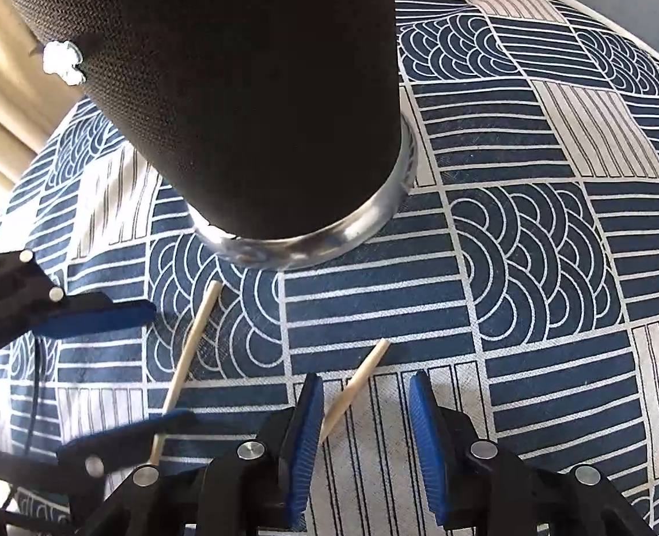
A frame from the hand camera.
### Which of the point at 323,102 or the point at 489,456 is the shorter distance from the camera?
the point at 489,456

### I'd like the distance from the camera to the point at 624,112. In inches, please. No need to be exact.
6 inches

### depth from camera for the point at 170,199
In inches, please. No need to be exact.
7 inches

### Tell me the distance from the viewpoint to the point at 496,57. In inches, please. No need to be exact.
7 inches

### What distance is the point at 99,416 from the camera at? In inches, please. No need to be exact.
6 inches

### What's the z-distance of the point at 94,483 from the camera? In inches, please. No need to be exact.
3 inches

